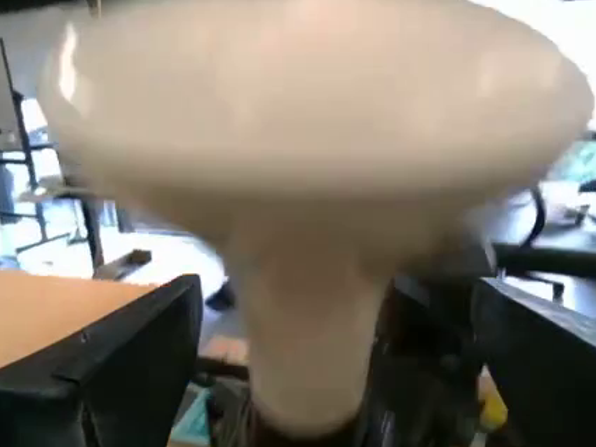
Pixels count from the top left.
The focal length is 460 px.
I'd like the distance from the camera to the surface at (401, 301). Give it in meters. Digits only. 0.257
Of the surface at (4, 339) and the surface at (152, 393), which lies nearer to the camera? surface at (152, 393)
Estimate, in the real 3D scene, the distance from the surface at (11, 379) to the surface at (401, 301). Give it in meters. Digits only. 0.221
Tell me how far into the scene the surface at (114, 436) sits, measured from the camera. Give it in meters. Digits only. 0.067
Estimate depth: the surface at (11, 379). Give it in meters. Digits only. 0.060
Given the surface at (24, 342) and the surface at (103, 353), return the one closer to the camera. surface at (103, 353)
